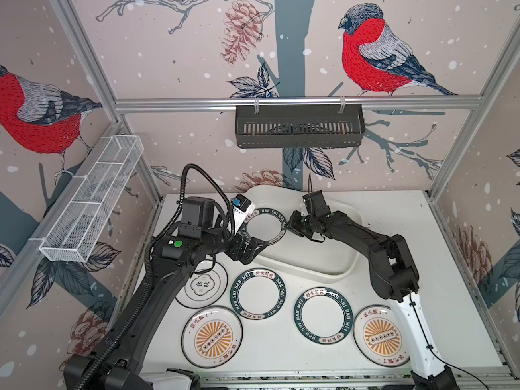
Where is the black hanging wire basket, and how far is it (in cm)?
(273, 126), 108.0 cm
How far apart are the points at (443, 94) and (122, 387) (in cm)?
112.3
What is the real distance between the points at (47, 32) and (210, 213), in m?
0.634
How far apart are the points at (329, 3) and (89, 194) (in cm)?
83.4
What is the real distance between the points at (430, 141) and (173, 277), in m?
1.019
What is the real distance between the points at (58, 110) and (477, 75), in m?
1.206
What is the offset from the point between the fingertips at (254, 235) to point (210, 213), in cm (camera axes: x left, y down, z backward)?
7.7, -5.5, 16.4
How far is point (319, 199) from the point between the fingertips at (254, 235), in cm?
24.3
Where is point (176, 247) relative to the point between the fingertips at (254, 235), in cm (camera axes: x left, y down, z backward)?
12.3, 1.0, 23.5
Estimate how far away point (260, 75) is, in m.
0.912
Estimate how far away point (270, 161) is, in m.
1.147
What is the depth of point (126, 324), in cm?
43.4
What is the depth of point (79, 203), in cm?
76.2
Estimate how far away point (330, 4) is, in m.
0.777
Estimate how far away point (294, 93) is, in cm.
95.9
